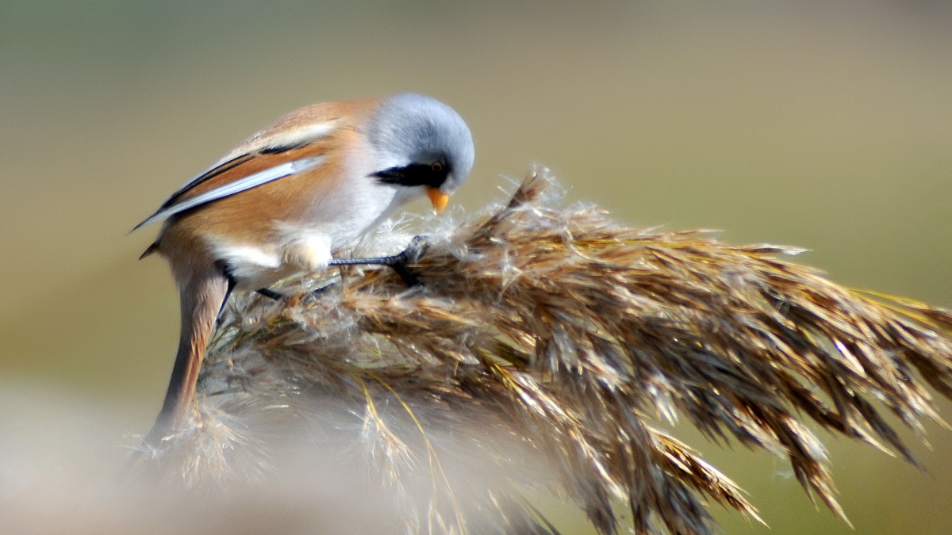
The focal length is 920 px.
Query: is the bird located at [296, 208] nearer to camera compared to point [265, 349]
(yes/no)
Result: No.
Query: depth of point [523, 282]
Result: 19.8cm.
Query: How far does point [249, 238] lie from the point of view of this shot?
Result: 26.6cm.
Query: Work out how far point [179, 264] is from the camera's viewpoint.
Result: 25.8cm.
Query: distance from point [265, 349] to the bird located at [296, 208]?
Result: 6.9cm.
